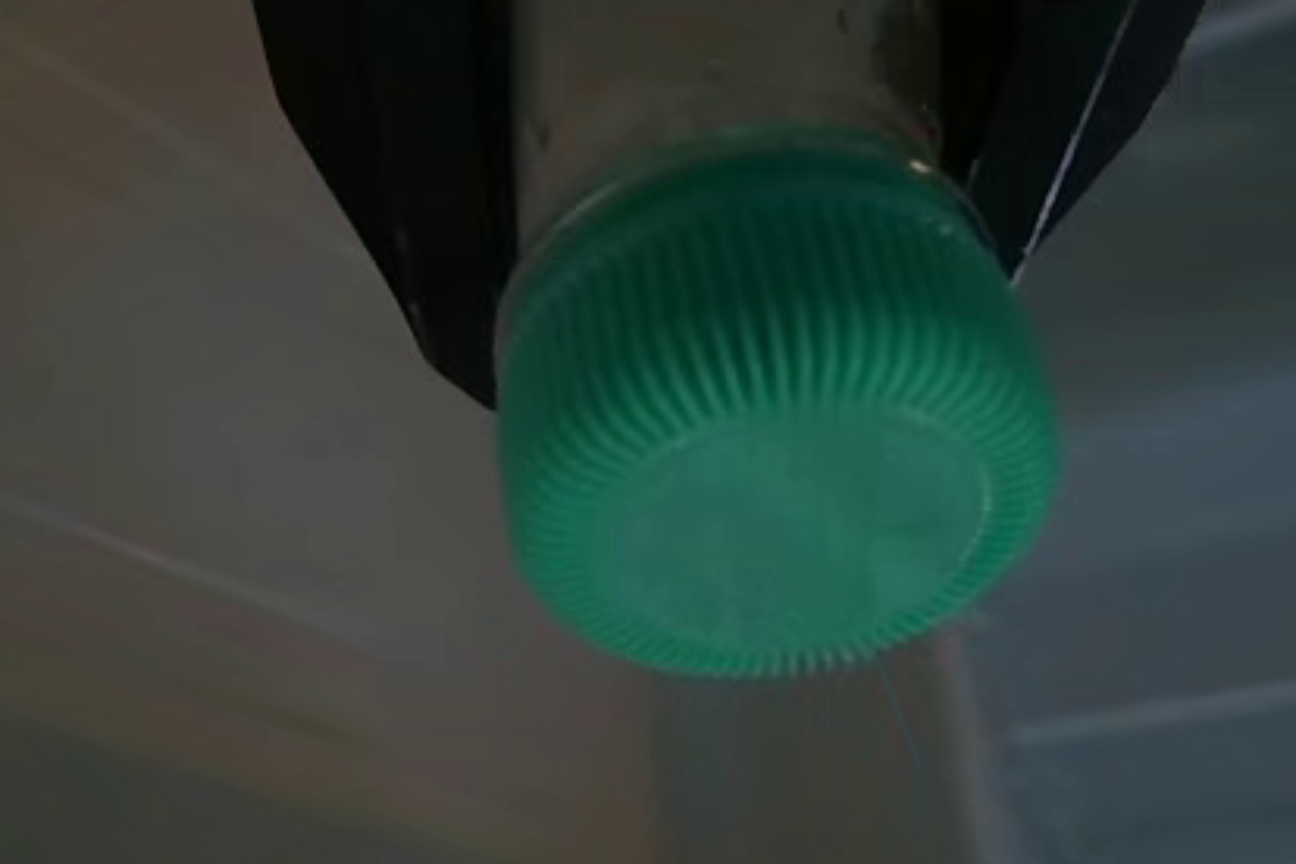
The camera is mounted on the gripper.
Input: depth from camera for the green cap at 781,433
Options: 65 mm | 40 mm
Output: 65 mm
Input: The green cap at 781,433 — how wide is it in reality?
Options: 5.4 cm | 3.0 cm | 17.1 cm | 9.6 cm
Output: 3.0 cm
